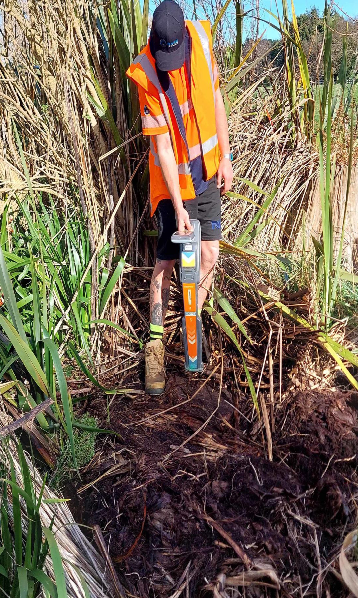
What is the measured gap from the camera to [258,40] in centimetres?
263

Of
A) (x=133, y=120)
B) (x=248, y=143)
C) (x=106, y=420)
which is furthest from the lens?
(x=248, y=143)

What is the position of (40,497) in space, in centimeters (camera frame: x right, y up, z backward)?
(-36, -52, -124)

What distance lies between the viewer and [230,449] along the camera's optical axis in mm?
1789

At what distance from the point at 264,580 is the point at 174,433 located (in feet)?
2.03

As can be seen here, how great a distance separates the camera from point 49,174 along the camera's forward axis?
2.22 metres

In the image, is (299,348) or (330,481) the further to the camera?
(299,348)

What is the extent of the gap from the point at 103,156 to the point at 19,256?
1.87ft

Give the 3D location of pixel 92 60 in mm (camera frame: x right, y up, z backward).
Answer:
(-390, 1070, -2200)

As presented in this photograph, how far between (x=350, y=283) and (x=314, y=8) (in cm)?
189

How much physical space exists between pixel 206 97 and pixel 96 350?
1171 mm

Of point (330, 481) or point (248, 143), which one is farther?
point (248, 143)

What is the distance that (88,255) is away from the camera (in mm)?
2249

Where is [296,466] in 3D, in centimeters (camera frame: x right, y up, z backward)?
(41, -59, -170)

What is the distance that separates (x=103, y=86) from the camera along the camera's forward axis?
7.42ft

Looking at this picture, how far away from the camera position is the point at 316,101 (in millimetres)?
2673

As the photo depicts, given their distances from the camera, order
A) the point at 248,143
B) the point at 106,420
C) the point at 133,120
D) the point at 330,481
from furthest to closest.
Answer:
the point at 248,143 → the point at 133,120 → the point at 106,420 → the point at 330,481

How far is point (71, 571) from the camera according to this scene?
143cm

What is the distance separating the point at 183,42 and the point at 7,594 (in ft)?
6.28

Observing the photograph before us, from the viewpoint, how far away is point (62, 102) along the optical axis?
2112 millimetres

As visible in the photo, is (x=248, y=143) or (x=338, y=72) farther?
(x=248, y=143)

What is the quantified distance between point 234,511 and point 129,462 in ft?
1.34

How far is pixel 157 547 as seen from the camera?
152cm
